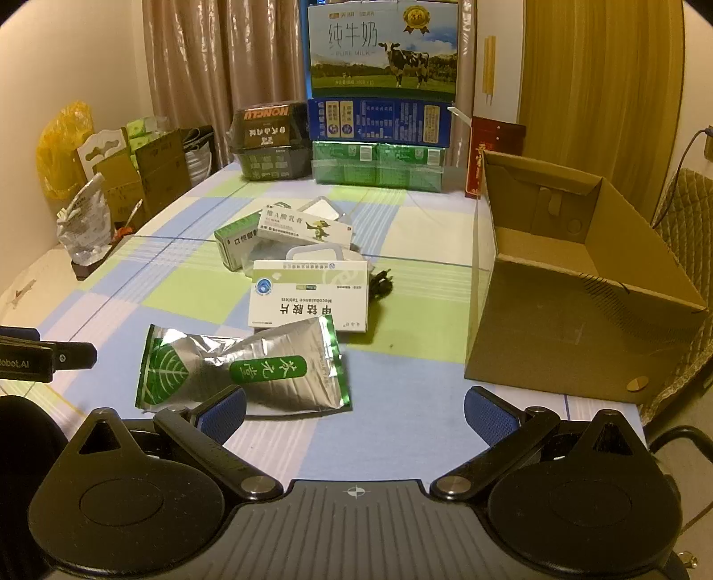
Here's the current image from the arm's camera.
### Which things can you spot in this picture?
I can see a checked tablecloth, an open cardboard box, a silver and green packet, several small medicine boxes, stacked cartons, a yellow plastic bag, a curtain and a black gripper.

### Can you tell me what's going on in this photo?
A black robotic gripper faces a table with a checked cloth, where packets, small boxes and larger cartons are laid out in a room with a curtain behind.

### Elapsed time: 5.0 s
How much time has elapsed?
The elapsed time is 5.0 s.

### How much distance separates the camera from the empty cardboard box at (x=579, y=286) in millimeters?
~215 mm

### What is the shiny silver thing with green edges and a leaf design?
It is a sealed foil packet with Chinese writing on a green label.

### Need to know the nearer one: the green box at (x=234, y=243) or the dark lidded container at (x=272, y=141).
the green box

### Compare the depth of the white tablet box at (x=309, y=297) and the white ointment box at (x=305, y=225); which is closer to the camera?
the white tablet box

